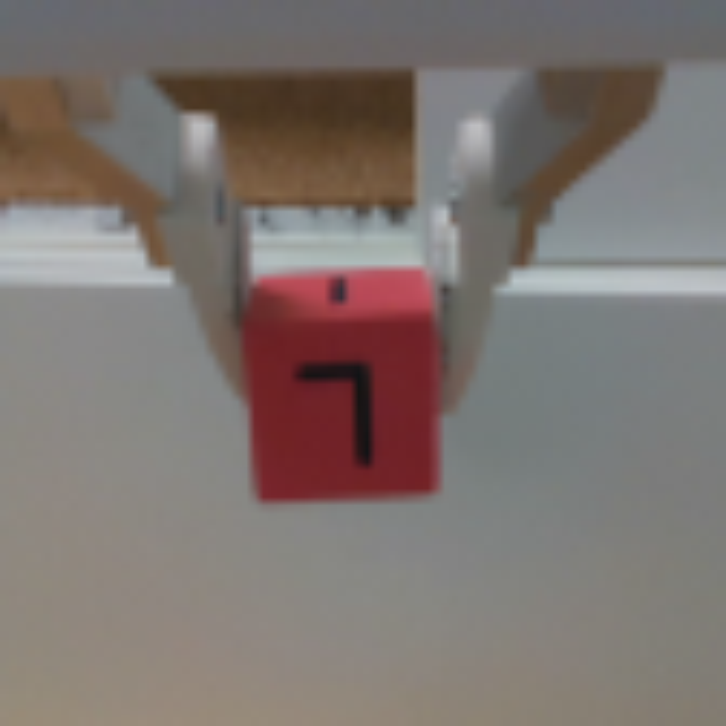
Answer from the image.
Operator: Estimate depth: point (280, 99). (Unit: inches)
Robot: Roughly 30.1 inches.
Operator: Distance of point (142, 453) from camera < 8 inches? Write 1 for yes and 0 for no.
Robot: 0
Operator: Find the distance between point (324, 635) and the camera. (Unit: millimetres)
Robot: Its depth is about 379 millimetres.
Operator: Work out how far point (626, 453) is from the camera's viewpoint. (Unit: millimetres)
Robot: Estimated at 328 millimetres.
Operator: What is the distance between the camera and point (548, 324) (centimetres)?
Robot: Roughly 31.1 centimetres from the viewpoint.
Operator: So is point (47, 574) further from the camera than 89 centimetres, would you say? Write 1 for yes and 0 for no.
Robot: 0
